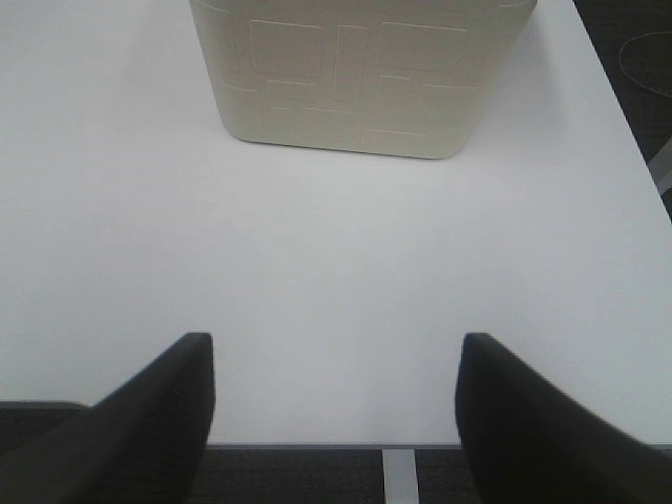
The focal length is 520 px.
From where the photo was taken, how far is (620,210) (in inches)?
17.47

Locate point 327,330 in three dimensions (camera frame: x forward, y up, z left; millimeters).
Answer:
(372, -68, 6)

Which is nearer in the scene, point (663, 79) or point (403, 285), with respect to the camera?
point (403, 285)

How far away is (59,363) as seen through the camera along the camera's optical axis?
0.350 meters

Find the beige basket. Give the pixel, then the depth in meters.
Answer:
(362, 74), 0.373 meters

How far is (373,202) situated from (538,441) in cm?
35.9

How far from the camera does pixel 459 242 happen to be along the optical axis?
0.419 meters

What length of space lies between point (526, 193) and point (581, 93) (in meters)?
0.148

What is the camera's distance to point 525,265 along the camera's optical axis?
410 mm

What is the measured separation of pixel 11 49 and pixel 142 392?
547mm

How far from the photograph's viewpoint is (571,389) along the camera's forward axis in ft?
1.178

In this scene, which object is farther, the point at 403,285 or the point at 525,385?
the point at 403,285

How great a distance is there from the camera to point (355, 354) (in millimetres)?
364

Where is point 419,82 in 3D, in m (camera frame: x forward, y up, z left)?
(0.376, 0.108, -0.059)

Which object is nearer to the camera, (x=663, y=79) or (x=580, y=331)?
(x=580, y=331)

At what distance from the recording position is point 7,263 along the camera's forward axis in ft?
1.269

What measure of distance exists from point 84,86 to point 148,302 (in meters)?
0.238

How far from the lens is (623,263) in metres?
0.415
